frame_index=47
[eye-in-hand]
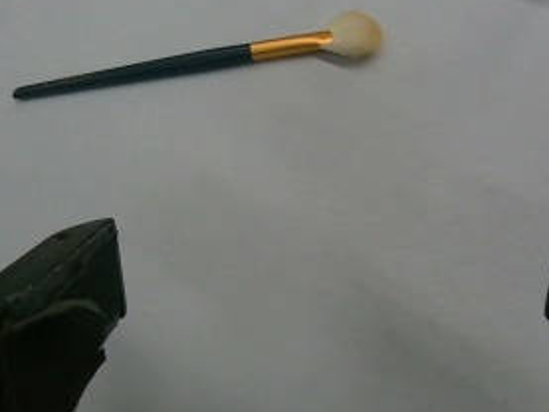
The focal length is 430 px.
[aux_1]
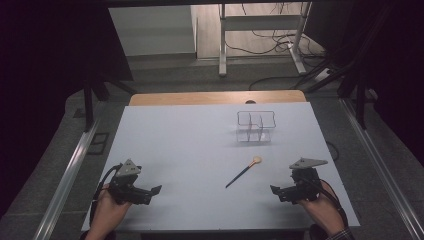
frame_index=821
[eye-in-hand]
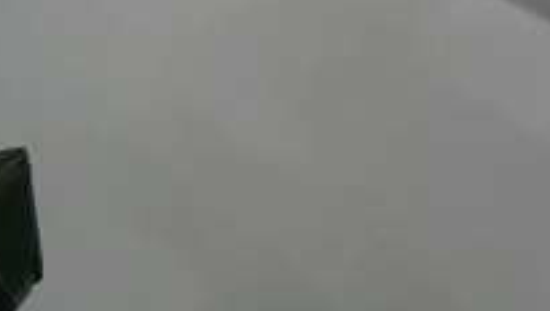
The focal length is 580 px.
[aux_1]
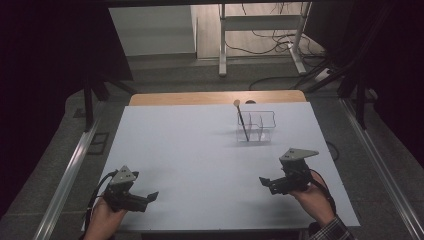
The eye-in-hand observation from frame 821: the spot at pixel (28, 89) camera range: 219 mm
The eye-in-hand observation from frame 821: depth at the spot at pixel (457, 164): 194 mm
